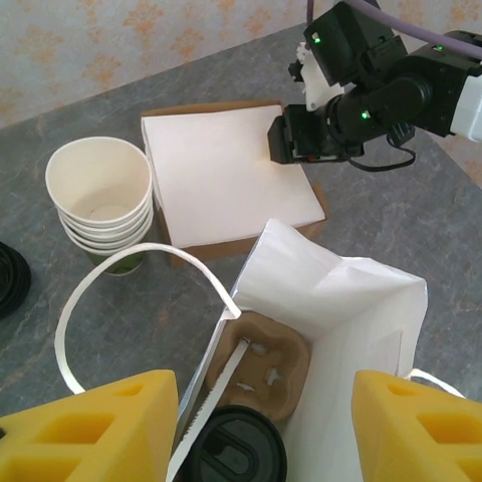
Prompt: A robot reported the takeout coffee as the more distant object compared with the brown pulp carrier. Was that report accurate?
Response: No

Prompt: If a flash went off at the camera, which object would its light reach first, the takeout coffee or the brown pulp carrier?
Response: The takeout coffee

